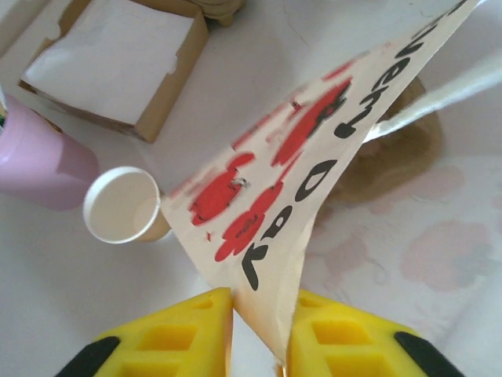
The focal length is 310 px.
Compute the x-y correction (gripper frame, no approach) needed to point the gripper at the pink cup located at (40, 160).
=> left: 24.9cm / down: 5.3cm
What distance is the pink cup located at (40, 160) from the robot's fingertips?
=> 36.5cm
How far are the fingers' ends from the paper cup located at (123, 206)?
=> 34.8cm
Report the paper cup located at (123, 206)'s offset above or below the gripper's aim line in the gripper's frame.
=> down: 12.2cm
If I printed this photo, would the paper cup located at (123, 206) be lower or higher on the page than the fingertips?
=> higher
